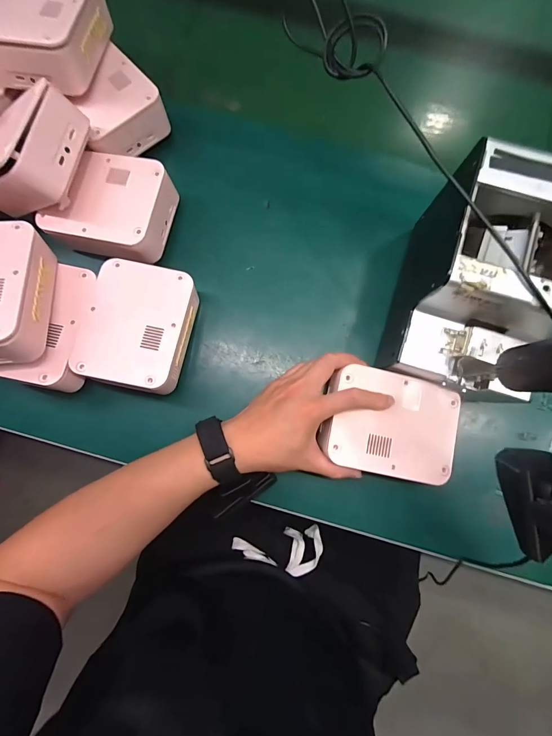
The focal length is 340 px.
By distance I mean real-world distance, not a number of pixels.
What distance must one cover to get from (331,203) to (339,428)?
0.297 m

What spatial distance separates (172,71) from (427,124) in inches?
14.20

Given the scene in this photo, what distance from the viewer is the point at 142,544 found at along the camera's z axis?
314mm

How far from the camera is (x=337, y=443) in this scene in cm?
32.3

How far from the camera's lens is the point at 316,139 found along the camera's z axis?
43.5 cm

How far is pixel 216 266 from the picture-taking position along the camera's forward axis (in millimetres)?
416

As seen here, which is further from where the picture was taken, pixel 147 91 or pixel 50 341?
pixel 147 91

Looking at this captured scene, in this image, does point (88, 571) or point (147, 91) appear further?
point (147, 91)

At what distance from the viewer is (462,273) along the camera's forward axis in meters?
0.254

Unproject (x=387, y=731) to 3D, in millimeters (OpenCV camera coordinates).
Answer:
(330, 1077, 1015)

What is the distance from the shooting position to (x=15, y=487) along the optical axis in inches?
44.16

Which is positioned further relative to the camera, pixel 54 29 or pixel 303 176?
pixel 303 176

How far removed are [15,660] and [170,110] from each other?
0.533 m

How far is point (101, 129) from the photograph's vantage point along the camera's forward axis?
0.363 meters

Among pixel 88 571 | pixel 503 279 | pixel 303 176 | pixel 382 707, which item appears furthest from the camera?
pixel 382 707

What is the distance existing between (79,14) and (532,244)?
0.471 m

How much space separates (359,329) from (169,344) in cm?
21.1

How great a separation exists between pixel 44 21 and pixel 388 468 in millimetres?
525

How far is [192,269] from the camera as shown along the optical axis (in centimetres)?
40.5

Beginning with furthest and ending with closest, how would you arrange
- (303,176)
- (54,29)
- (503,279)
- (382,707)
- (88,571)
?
(382,707)
(303,176)
(54,29)
(88,571)
(503,279)

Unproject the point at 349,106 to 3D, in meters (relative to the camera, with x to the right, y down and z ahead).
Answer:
(0.092, -0.328, 0.428)

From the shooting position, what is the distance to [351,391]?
31.2 centimetres

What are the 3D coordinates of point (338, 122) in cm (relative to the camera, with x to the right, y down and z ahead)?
(7.9, -31.0, 43.2)
